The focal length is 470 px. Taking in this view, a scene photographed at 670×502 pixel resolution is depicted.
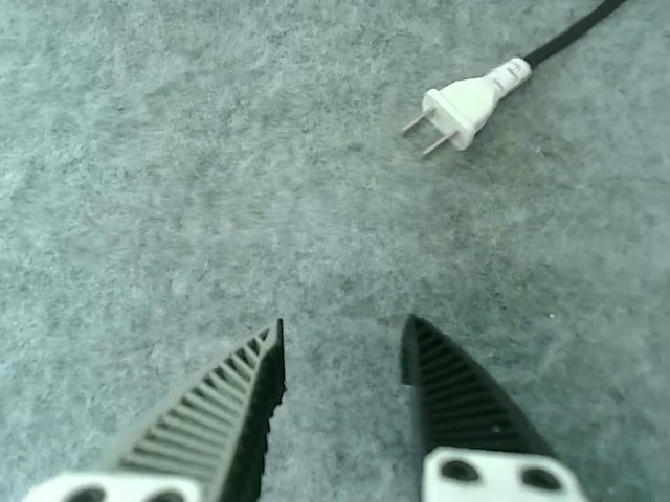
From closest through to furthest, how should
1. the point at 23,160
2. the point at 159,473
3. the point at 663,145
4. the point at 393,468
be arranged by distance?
the point at 159,473
the point at 393,468
the point at 663,145
the point at 23,160

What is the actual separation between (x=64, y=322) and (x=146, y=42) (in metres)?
0.12

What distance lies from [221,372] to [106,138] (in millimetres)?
136

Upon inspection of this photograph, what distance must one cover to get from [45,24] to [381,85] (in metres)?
0.16

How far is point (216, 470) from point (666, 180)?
0.17 metres

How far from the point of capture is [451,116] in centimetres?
16.9

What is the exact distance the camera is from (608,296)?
0.523ft

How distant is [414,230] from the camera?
172mm

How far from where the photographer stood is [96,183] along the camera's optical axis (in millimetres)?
190

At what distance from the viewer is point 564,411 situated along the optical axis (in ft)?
0.50

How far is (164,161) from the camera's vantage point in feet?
0.62

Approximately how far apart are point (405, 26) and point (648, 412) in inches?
6.54

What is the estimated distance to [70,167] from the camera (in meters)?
0.19

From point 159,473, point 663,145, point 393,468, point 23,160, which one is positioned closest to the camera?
point 159,473

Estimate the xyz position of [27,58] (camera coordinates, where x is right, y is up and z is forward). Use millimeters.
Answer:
(-137, 86, 211)

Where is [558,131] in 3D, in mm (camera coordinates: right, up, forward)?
(84, 44, 177)

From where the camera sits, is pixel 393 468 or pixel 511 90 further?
pixel 511 90

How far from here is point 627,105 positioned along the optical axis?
17.7 centimetres

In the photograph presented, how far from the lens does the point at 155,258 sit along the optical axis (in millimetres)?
179

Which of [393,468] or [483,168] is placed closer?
[393,468]

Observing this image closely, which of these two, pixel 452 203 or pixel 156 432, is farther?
pixel 452 203

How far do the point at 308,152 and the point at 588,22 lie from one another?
0.12 metres

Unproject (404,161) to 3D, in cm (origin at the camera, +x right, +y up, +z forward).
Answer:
(2.7, 3.3, 17.9)
